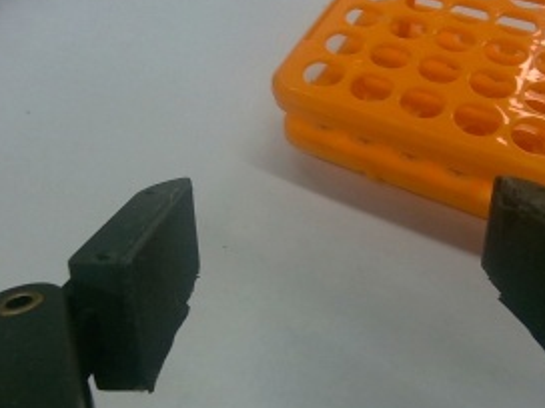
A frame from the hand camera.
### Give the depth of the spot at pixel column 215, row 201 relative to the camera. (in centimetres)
21.8 cm.

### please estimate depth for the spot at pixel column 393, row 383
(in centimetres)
16.1 cm.

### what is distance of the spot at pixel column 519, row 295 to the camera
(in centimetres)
8.5 cm.

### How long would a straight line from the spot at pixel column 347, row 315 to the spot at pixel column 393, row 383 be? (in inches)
1.2 in.

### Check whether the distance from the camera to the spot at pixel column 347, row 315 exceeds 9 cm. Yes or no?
Yes.

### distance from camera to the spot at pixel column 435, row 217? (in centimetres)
19.9 cm.

